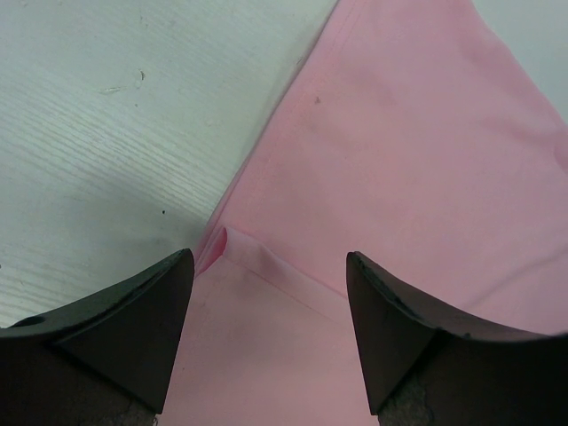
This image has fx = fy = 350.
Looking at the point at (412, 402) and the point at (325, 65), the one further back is the point at (325, 65).
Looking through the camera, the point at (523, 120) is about 29.9cm away.
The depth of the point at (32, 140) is 15.5cm.
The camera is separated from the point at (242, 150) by 19.6cm.
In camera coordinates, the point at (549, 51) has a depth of 30.8cm.
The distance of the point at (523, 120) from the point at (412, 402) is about 31.4cm.
